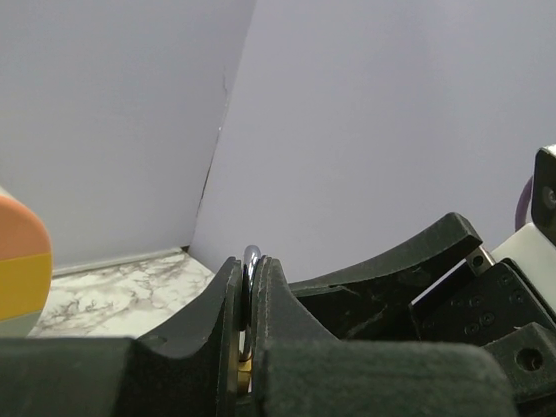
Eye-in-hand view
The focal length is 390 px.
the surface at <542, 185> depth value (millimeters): 156
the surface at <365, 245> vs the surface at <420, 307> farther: surface at <365, 245>
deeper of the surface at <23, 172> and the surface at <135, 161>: surface at <135, 161>
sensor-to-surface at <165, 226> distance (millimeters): 913
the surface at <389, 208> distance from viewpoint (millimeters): 710
